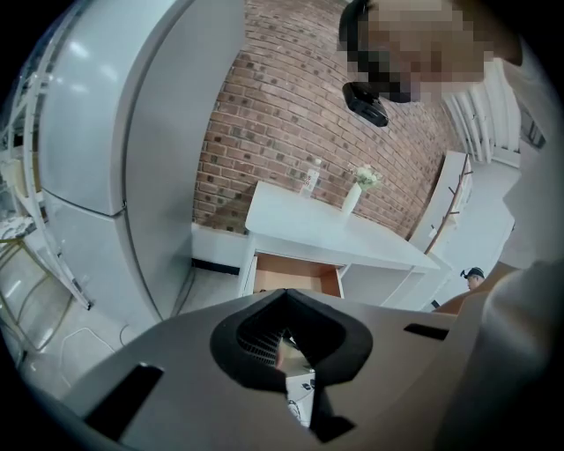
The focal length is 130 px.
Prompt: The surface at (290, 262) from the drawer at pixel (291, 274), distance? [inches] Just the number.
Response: 4.0

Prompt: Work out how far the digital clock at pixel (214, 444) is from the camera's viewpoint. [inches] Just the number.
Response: Can't see any digital clock.

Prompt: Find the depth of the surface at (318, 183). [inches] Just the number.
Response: 32.3

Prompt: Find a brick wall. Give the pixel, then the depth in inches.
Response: (282, 107), 22.9 in

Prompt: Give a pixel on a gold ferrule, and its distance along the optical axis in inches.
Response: Not in view.

